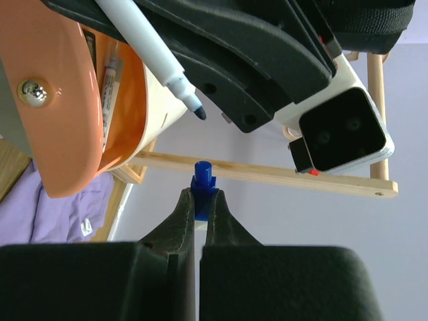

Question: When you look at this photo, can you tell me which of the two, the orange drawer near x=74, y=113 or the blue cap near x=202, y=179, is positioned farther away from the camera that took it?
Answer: The orange drawer

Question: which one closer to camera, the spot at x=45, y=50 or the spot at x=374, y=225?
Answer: The spot at x=45, y=50

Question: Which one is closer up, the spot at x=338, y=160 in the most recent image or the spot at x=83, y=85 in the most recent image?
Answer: The spot at x=338, y=160 in the most recent image

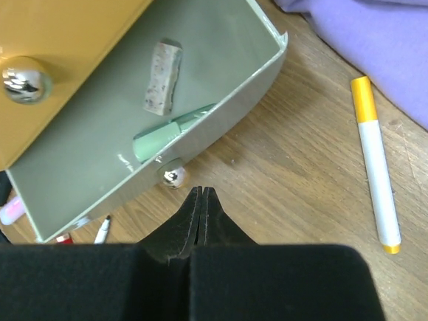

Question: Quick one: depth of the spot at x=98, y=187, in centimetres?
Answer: 24.6 cm

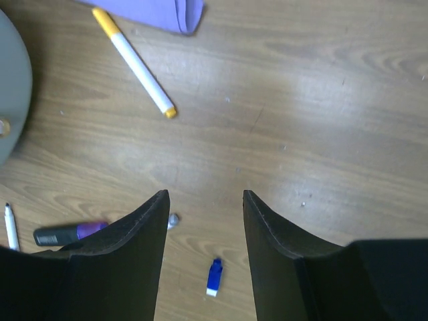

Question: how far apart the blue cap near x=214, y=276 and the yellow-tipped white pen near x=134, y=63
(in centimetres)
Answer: 23.0 cm

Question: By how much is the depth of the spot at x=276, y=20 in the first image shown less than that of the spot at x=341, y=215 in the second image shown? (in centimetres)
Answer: 9.7 cm

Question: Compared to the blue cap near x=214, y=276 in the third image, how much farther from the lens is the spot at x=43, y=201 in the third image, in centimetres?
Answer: 4.4 cm

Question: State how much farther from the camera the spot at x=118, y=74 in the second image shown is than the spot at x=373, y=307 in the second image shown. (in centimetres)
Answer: 22.0 cm

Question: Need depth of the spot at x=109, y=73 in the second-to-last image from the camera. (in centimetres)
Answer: 25.2 cm

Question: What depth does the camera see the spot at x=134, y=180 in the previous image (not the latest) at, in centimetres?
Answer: 17.9 cm

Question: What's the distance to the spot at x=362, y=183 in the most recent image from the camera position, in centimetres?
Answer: 23.5 cm

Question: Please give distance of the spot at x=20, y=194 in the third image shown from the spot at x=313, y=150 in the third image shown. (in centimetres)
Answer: 35.2 cm

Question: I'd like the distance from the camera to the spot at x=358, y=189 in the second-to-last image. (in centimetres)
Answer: 21.0 cm

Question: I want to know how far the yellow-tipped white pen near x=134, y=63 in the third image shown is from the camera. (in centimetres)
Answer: 24.9 cm

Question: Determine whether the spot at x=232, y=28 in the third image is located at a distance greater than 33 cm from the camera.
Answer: No

